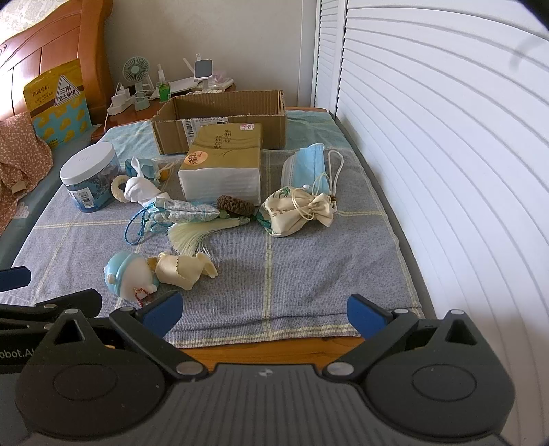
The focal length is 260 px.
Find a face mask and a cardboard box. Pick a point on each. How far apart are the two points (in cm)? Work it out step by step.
Face mask: pixel (304, 167), depth: about 31.4 cm
Cardboard box: pixel (178, 121), depth: about 36.2 cm
Offset across the image: about 21.1 cm
Depth offset = 36.2 - 31.4 = 4.8 cm
Distance = sqrt(offset across the image^2 + depth offset^2) = sqrt(21.1^2 + 4.8^2) = 21.6 cm
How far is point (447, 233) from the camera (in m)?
0.206
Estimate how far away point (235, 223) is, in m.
0.289
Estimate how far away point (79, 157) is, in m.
0.308
